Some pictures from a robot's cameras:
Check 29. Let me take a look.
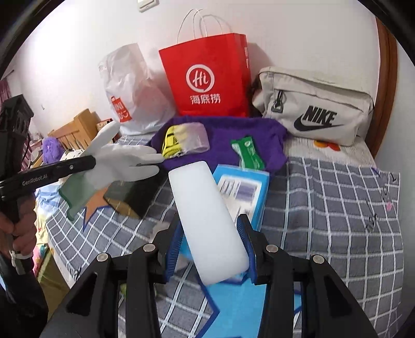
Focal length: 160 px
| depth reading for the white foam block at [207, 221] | 9.0 cm. |
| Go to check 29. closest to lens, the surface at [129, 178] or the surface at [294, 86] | The surface at [129, 178]. |
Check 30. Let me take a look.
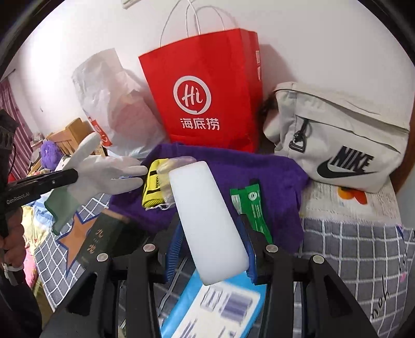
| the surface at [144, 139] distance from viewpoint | 38.8 cm. |
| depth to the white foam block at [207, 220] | 9.0 cm. |
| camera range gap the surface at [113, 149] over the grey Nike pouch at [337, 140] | 18.8 cm. |
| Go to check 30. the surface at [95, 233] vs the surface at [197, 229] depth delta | 12.0 cm. |
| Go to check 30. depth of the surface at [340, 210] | 22.0 cm. |
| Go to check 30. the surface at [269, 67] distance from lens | 28.1 cm. |
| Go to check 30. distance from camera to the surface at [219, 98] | 26.4 cm. |
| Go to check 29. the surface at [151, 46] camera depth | 41.7 cm. |
